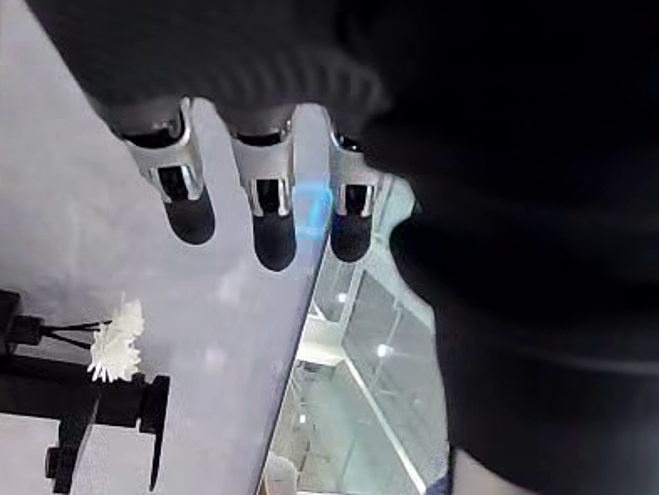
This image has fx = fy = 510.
The distance between the lens and the surface at (222,344) is 55 cm.
The camera sees the surface at (259,39) at a depth of 8 cm.
The surface at (508,329) appears at a camera distance of 6 cm.
Measured in 3D, the distance from the surface at (524,366) to the surface at (222,344) is 52 cm.
In camera coordinates, the surface at (225,396) has a depth of 57 cm.
